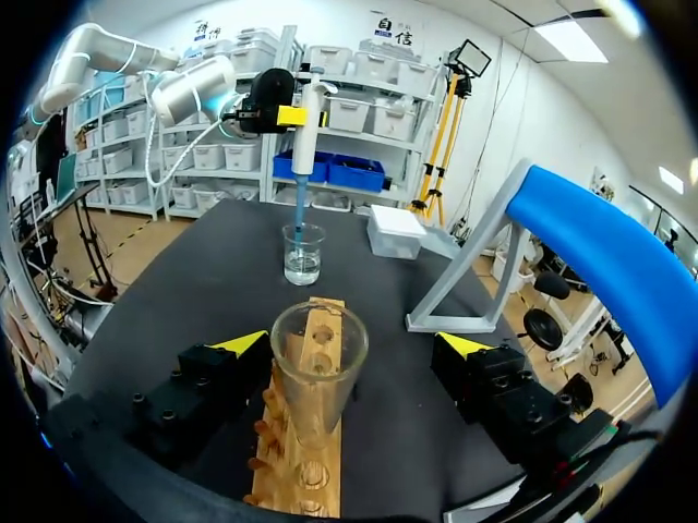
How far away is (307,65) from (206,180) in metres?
1.447

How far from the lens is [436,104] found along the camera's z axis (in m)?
1.328

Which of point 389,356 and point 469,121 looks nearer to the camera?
point 389,356

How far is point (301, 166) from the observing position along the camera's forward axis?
274mm

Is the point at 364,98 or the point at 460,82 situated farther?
the point at 364,98

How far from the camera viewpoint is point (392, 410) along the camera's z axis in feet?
0.687

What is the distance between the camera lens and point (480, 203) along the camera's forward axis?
232.9 centimetres

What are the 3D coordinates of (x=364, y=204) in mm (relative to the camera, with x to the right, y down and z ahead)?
(105, -489, 2188)

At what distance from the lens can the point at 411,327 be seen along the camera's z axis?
312 millimetres

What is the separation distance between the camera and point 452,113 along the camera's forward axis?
177.3 centimetres

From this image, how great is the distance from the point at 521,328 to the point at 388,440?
73.62 inches

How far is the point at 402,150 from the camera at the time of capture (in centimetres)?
204.3

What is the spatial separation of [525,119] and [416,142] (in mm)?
1529

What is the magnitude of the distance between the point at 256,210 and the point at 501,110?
263.9 cm

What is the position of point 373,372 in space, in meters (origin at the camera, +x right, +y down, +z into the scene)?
(0.024, 0.141, 0.251)

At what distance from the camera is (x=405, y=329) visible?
319 millimetres

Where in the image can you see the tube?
[316,360]

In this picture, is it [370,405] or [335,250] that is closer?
[370,405]
